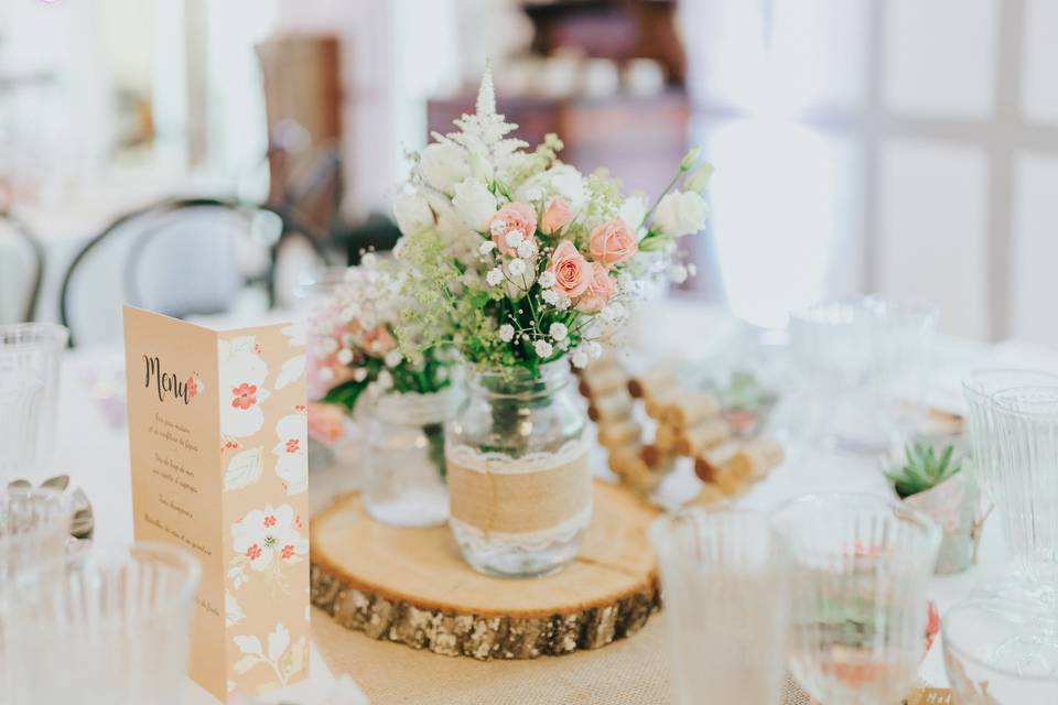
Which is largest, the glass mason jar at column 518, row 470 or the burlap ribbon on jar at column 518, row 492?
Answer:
The glass mason jar
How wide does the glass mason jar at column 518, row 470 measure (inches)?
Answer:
Approximately 3.4in
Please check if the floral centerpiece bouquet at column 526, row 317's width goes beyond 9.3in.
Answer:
No
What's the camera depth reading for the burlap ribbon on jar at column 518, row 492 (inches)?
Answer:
Approximately 38.9in
